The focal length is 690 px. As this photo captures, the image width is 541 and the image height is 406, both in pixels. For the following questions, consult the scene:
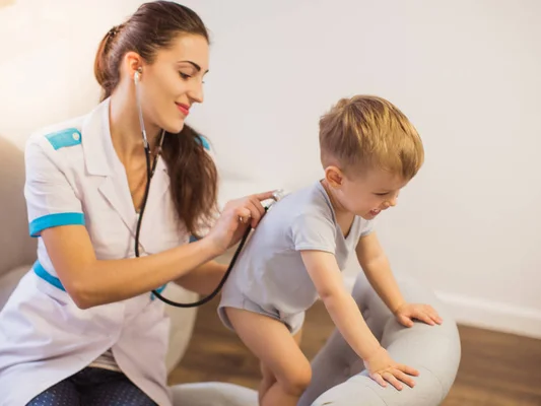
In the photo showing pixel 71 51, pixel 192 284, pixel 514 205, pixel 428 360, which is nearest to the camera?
pixel 428 360

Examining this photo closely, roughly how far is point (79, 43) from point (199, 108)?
1.76ft

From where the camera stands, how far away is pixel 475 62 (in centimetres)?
226

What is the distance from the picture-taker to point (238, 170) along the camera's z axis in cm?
256

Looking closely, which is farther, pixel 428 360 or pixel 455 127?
pixel 455 127

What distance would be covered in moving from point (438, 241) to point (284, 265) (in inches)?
53.8

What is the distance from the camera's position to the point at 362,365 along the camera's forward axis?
1.48 m

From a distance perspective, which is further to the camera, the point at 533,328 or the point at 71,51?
the point at 533,328

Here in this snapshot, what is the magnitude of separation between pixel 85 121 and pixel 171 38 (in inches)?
10.0

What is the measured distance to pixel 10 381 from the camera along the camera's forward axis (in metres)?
1.37

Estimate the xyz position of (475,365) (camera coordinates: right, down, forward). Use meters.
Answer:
(0.72, 0.57, 2.41)

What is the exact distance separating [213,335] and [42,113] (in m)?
1.03

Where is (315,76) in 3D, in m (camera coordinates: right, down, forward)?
(0.15, -0.44, 2.37)

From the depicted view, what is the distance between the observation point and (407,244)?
8.45 ft

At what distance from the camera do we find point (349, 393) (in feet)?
3.78

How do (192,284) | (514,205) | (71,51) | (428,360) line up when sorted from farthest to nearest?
(514,205)
(71,51)
(192,284)
(428,360)

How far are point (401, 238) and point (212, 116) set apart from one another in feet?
2.74

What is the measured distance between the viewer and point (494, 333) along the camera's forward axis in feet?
8.58

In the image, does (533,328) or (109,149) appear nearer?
(109,149)

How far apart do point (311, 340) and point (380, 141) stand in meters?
1.44

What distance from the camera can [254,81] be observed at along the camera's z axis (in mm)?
2422

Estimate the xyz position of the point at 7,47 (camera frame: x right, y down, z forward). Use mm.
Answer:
(-717, -425, 1872)

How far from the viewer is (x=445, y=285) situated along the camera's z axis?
262 centimetres
